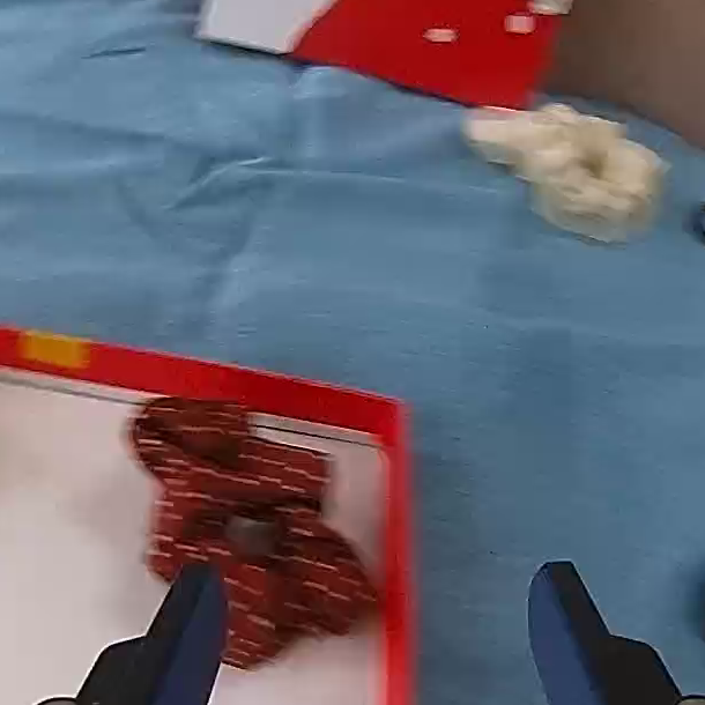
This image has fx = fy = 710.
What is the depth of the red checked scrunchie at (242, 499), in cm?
23.1
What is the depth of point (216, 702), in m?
0.21
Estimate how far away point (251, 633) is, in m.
0.20
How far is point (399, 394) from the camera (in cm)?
29.8
